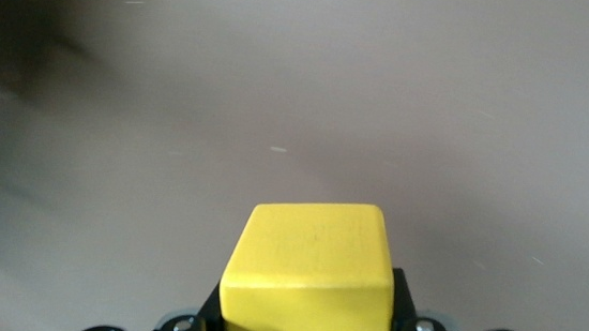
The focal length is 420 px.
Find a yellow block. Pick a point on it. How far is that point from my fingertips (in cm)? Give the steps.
Where the fingertips would meet: at (318, 290), depth ~ 16.4 cm
Yellow block: at (305, 292), depth ~ 11.7 cm
Forward = object depth - fingertip depth = 11.7 - 16.4 = -4.7 cm
Right of the fingertips ~ 0.0 cm
Down from the fingertips ~ -1.7 cm
Total distance = sqrt(forward**2 + right**2 + down**2) = sqrt((-4.7)**2 + 0.0**2 + (-1.7)**2) = 5.0 cm
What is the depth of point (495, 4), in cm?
34.7
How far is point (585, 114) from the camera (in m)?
0.36
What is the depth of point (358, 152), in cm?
38.6
